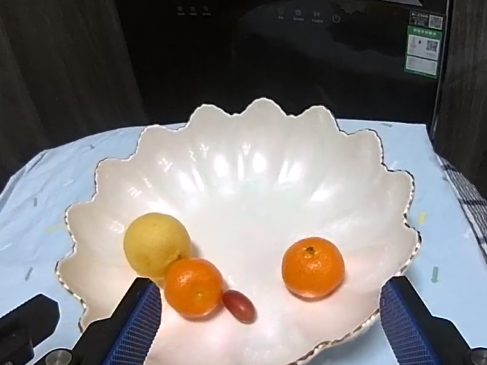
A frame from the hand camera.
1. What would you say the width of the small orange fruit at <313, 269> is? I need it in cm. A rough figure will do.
5 centimeters
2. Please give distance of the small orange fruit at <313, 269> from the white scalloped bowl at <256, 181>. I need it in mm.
138 millimeters
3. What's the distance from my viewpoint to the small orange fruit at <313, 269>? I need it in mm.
267 millimeters
